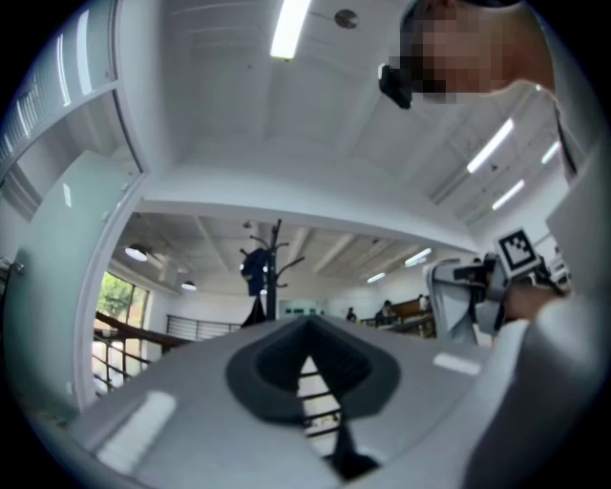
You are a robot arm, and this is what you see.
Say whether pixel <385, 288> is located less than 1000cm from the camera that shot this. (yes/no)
Yes
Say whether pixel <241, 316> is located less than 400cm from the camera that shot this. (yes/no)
No
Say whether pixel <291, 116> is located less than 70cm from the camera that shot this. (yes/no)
No
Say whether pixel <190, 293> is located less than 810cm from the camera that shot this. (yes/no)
Yes
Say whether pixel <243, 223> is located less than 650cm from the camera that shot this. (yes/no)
Yes
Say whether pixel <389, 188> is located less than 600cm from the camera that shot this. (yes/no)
Yes
